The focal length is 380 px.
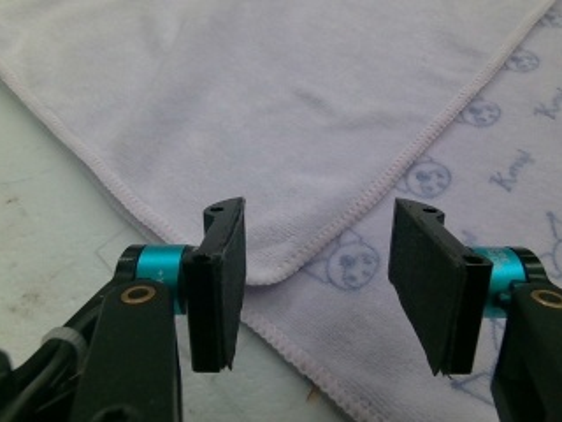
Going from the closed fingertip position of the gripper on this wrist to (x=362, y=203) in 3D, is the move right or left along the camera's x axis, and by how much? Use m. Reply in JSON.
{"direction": "right", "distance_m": 0.024}

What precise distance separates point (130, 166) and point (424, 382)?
5.89 inches

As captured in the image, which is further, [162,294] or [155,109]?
[155,109]

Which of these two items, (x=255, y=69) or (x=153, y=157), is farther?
(x=255, y=69)

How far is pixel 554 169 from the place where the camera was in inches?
6.35

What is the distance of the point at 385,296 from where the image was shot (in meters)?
0.13

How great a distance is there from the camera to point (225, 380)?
0.12m

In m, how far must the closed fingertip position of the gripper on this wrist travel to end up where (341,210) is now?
0.05

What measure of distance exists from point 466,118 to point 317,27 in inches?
4.33

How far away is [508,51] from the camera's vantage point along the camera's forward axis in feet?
0.69

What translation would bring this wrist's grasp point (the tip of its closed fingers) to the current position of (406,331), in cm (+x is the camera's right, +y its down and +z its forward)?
(3.2, 3.3, 1.3)

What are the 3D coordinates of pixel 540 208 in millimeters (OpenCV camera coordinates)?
(103, -1, 151)

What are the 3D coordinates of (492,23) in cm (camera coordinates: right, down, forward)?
(12.7, -11.3, 22.7)

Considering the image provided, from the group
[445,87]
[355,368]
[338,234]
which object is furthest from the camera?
[445,87]

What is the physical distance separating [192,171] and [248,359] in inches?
3.47

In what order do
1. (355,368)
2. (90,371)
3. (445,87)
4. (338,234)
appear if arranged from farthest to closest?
(445,87), (338,234), (355,368), (90,371)

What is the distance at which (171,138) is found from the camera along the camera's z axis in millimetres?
188

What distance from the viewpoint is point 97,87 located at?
0.22m

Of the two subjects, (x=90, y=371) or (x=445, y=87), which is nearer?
(x=90, y=371)

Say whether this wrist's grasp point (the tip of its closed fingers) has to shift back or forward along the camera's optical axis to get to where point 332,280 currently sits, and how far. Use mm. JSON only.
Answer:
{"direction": "forward", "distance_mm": 26}

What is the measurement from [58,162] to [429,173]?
17.2 centimetres

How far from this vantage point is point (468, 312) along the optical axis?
0.07 meters

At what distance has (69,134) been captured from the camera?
0.19 m

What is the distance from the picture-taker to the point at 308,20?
0.788 ft

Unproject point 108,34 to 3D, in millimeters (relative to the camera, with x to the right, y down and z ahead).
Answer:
(-114, -116, 250)

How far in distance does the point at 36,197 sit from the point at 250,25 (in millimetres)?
160

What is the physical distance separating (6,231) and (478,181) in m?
0.20
